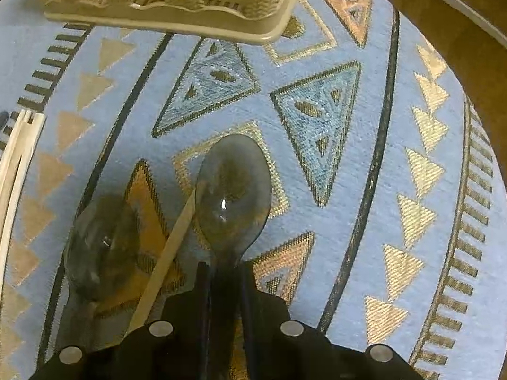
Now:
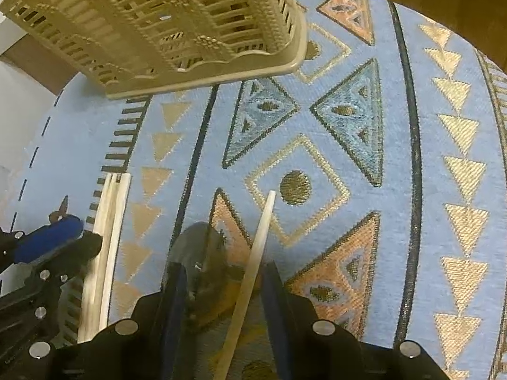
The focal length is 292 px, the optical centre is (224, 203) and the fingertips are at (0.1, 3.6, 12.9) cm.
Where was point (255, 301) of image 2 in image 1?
[162, 299]
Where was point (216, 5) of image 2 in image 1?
out of view
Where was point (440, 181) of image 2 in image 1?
[387, 219]
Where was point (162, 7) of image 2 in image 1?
out of view
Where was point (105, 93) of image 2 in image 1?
[44, 11]
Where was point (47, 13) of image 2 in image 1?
out of view
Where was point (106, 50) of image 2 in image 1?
out of view
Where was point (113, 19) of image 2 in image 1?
out of view
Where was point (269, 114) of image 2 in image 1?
[222, 86]
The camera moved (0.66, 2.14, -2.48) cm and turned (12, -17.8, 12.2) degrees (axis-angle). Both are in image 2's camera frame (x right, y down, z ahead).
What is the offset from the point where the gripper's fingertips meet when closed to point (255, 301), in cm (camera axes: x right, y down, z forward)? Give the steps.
Match in image 1: (162, 299)
Lens distortion: small
With the camera's turn undone = (162, 299) rotated by (-12, 17.8, -12.2) degrees = (283, 374)
Disparity in y = 374 - 301 = 73 px
Pixels from centre = 374 - 203 = 171 px
Depth = (focal length * move down - pixels from centre * move ahead) / disparity = (292 * 2.14 - 171 * (-2.48)) / 73 = (624.88 - (-424.08)) / 73 = 1048.96 / 73 = 14.4 cm
Right of the camera ~ 1.6 cm
Down from the camera ~ 5.1 cm
Offset = (right, down, depth) - fingertips = (1.6, 5.1, 14.4) - (0.1, 3.6, 12.9) = (1.5, 1.5, 1.5) cm
Is that point where the fingertips would close? maybe
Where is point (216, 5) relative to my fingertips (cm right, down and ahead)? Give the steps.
Match in image 1: out of view, so can't triangulate
Depth ~ 13.3 cm
Right of the camera ~ -0.5 cm
Down from the camera ~ -10.8 cm
Offset = (right, down, depth) - fingertips = (-0.5, -10.8, 13.3) - (0.1, 3.6, 12.9) = (-0.6, -14.4, 0.4) cm
Is that point where the fingertips would close? no
